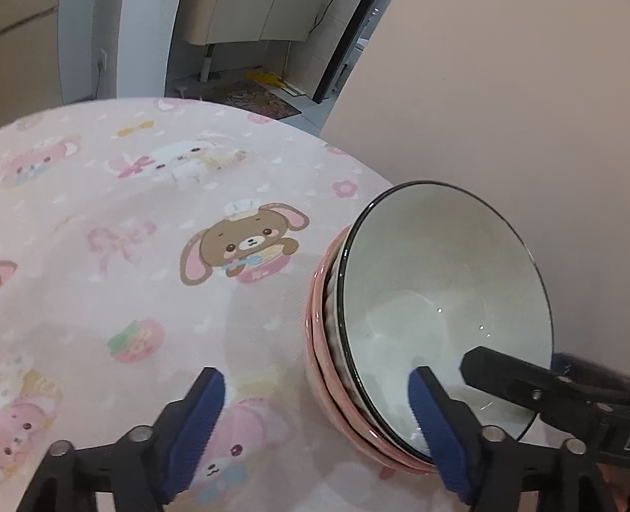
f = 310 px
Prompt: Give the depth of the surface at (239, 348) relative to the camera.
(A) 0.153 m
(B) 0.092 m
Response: (A) 0.153 m

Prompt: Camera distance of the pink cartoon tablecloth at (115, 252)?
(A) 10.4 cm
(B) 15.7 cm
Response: (B) 15.7 cm

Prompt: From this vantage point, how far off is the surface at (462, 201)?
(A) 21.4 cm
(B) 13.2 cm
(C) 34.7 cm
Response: (B) 13.2 cm

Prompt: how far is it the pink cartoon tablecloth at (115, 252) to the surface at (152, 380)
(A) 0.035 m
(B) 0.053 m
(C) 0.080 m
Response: (C) 0.080 m

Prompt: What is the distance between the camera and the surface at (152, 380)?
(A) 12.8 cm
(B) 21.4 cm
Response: (A) 12.8 cm

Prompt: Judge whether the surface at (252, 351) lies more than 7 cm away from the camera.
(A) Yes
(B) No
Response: (A) Yes

